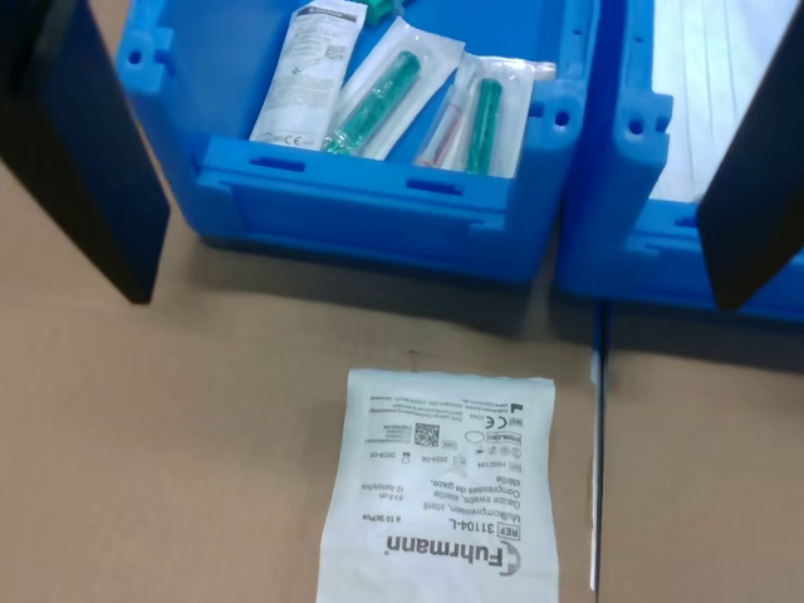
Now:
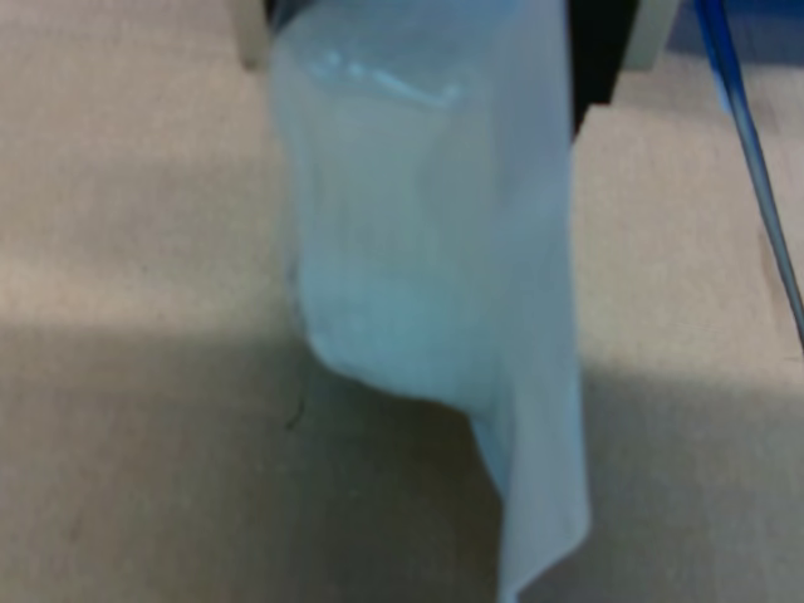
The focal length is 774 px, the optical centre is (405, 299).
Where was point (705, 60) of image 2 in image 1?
[592, 349]
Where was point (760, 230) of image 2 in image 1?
[596, 459]
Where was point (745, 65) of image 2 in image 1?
[612, 352]
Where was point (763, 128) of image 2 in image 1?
[610, 393]
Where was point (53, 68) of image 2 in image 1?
[271, 367]
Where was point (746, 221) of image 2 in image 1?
[590, 454]
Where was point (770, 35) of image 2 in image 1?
[632, 331]
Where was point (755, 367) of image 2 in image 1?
[577, 532]
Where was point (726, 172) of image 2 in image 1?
[587, 424]
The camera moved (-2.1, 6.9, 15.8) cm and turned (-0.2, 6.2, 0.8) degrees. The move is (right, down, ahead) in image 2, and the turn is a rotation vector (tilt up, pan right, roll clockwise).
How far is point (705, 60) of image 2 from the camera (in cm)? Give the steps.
Match in image 1: (592, 349)
Lens distortion: small
Corrected for the turn = (592, 349) rotated by (0.2, -6.2, -0.8) degrees = (506, 343)
Parallax in y = 343 - 60 = 283 px
Pixels from centre = 343 - 299 = 44 px
Depth = (focal length × move down - pixels from centre × move ahead) / parallax = (774 × 6.9 - 44 × 15.8) / 283 = (5340.6 - 695.2) / 283 = 4645.4 / 283 = 16.4 cm
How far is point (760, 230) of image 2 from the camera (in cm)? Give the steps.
Match in image 1: (596, 459)
Lens distortion: small
Corrected for the turn = (596, 459) rotated by (0.2, -6.2, -0.8) degrees = (511, 451)
Parallax in x = 511 - 760 = -249 px
Pixels from centre = 511 - 405 = 106 px
Depth = (focal length × move right - pixels from centre × move ahead) / parallax = (774 × (-2.1) - 106 × 15.8) / (-249) = (-1625.4 - 1674.8) / (-249) = -3300.2 / (-249) = 13.3 cm
